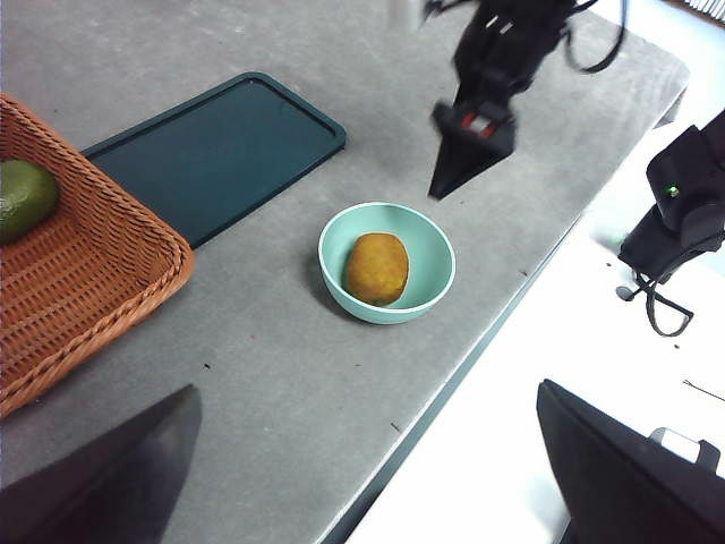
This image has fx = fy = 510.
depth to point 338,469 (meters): 0.38
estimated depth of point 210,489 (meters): 0.36
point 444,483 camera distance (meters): 0.39
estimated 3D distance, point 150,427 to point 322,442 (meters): 0.31
